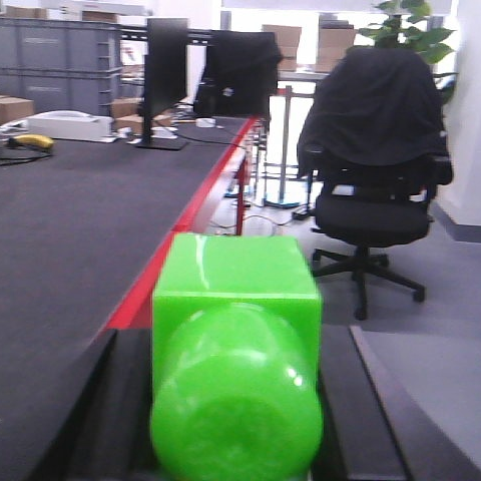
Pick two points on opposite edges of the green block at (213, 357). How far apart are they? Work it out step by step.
Real size ≈ 3.2 cm
Edges: (151, 357), (319, 357)
Size in pixels = 319 - 151 = 168 px
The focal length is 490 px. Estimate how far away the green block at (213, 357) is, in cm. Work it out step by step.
Distance = focal length · real size / size in pixels = 490 · 3.2 / 168 = 9.3 cm
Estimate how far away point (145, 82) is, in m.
1.561
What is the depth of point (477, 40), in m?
2.798
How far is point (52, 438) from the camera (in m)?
0.077
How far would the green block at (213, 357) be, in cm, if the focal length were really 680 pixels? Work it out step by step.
Distance = focal length · real size / size in pixels = 680 · 3.2 / 168 = 13.0 cm
